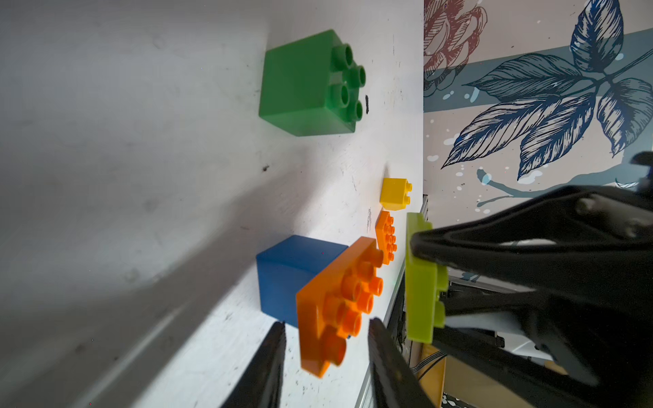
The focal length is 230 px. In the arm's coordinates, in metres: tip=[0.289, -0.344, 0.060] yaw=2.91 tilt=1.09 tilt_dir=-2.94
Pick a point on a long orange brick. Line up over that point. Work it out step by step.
Long orange brick: pixel (332, 303)
Where the gripper would land: (325, 329)
Gap right in the picture ≈ -0.007 m (measured parallel to the ground, though from here the point appears right of the landing spot)
Gap up in the picture ≈ 0.015 m
Picture right, in the arm's axes = (cos(yaw), sin(yaw)) = (cos(2.91), sin(2.91)) = (-0.973, 0.230)
Picture up, in the arm's axes = (-sin(yaw), cos(yaw)) = (-0.230, -0.973)
Move = gap right × picture right + gap up × picture up = -0.007 × (-0.973, 0.230) + 0.015 × (-0.230, -0.973) = (0.003, -0.016) m
Goal = tip + move = (0.289, -0.344) + (0.003, -0.016) = (0.292, -0.360) m
Length of the move = √(0.003² + (-0.016)²) = 0.016 m
Lined up before moving (within 0.02 m)? 0.016 < 0.02, so yes
